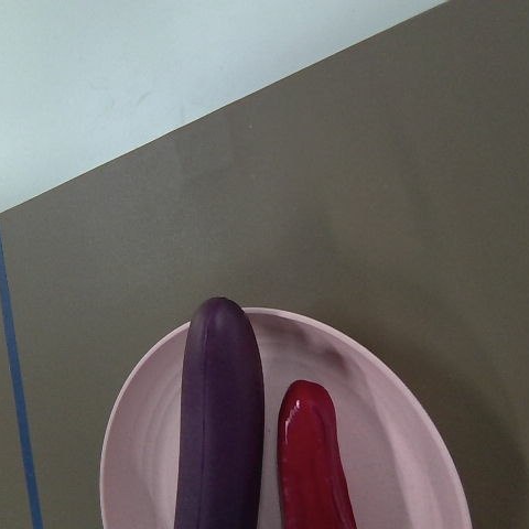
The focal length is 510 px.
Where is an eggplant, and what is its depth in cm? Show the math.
Pixel: (222, 421)
Edge pixels: (181, 412), (263, 416)
Size in the image = √((263 - 181)² + (416 - 412)²) = 82 px
Real size ≈ 3.9 cm
Distance = focal length × real size / size in the image = 510 × 3.9 / 82 = 24.3 cm
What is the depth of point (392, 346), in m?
0.251
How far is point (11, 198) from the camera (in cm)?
50.6
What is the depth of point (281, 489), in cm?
23.9
